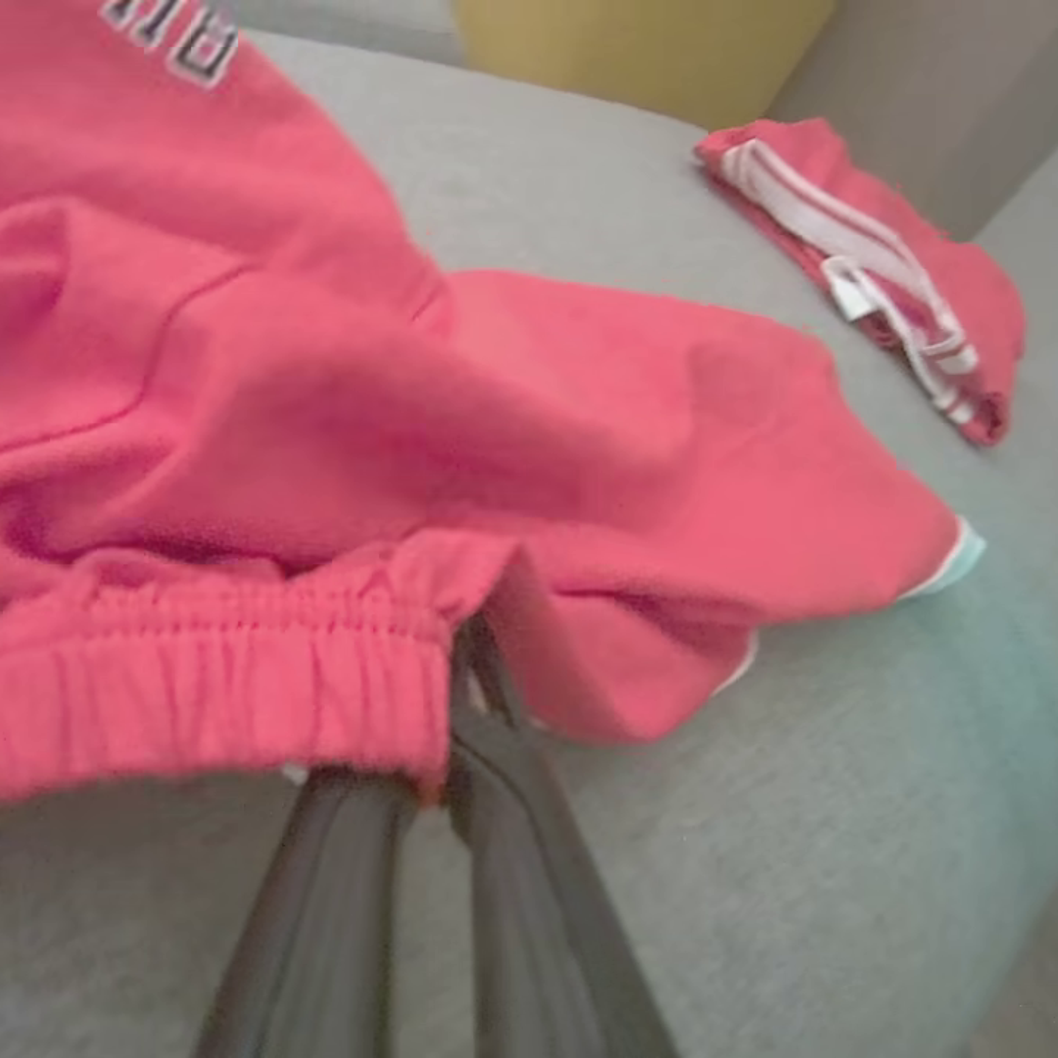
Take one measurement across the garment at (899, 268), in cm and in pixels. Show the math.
Real size ≈ 18.7 cm
Edges: (753, 122), (1012, 381)
Size in pixels = sqrt((1012 - 753)^2 + (381 - 122)^2) = 366 px
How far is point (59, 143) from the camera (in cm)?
11.9
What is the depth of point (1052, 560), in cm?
29.6
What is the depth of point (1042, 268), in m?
0.746
